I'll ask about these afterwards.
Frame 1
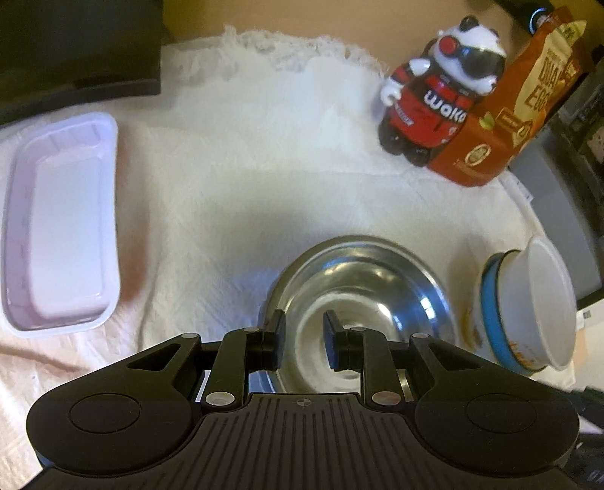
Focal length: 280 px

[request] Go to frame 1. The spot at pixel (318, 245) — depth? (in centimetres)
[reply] About 21.9cm
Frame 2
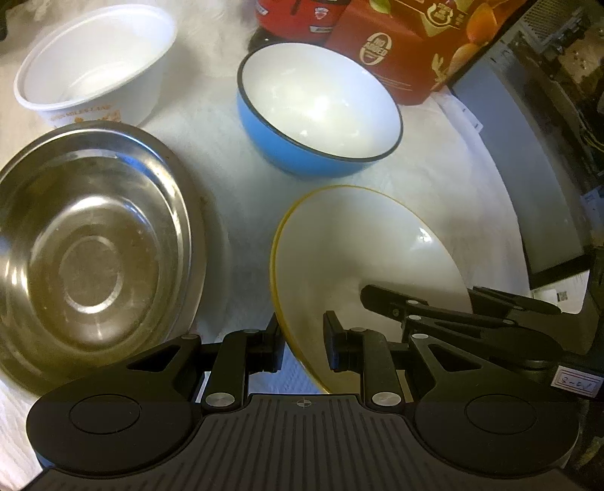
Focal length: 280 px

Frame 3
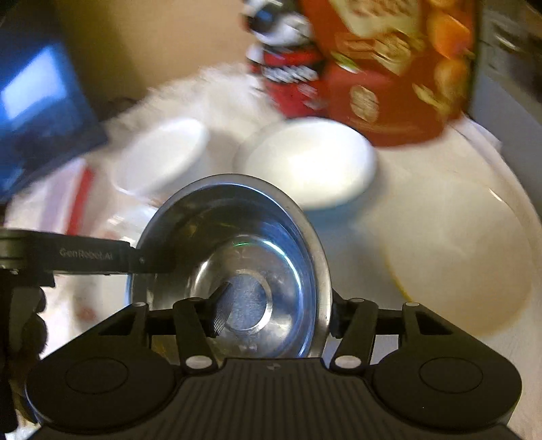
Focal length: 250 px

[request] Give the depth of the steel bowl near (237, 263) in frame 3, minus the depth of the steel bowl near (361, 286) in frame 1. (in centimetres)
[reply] -9.2cm
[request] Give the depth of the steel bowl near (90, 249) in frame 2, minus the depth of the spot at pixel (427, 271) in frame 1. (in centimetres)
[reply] -7.5cm
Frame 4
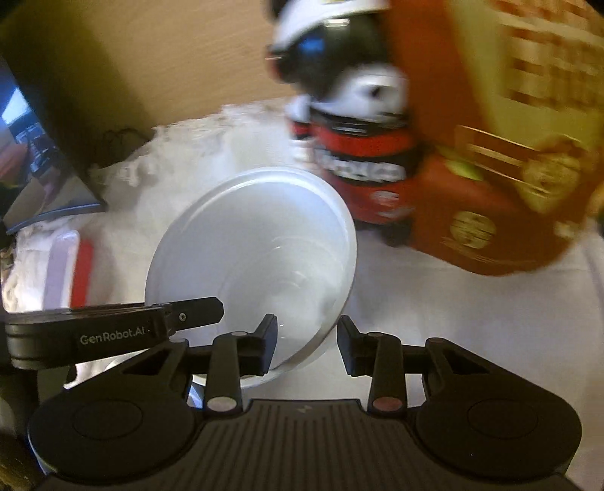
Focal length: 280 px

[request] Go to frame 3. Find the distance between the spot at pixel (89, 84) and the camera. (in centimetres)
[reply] About 38.6cm
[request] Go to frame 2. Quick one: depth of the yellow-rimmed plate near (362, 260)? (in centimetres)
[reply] About 19.2cm
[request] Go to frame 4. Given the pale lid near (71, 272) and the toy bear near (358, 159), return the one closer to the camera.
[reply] The toy bear
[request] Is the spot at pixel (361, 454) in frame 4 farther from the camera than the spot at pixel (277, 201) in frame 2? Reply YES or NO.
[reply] NO
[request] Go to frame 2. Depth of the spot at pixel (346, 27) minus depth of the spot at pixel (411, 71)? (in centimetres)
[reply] About -4.0cm
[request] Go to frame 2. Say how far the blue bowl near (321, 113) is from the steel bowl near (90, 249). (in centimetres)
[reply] About 24.1cm
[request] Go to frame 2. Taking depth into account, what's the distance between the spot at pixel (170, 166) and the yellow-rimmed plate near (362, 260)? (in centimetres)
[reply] About 13.9cm
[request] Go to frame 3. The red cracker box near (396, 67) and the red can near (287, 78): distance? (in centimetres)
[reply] About 13.6cm
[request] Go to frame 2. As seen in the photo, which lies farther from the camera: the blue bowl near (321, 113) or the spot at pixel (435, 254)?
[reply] The blue bowl near (321, 113)
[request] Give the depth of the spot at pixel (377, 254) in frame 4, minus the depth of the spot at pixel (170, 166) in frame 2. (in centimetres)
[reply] 13.3cm
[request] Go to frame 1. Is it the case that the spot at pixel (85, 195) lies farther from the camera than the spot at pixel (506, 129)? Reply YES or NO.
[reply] NO
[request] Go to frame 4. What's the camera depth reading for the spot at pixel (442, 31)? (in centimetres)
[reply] About 8.3cm
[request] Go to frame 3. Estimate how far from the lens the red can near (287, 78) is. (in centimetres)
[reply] About 27.9cm
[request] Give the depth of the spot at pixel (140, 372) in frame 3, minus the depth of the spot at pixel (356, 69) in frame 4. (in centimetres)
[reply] -7.5cm
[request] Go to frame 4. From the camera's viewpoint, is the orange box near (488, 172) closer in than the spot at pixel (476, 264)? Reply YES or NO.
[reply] YES
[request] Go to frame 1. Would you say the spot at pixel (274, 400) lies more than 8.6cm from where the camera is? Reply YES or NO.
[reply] NO
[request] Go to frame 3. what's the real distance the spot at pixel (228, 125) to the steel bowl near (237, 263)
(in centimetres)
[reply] About 31.3cm
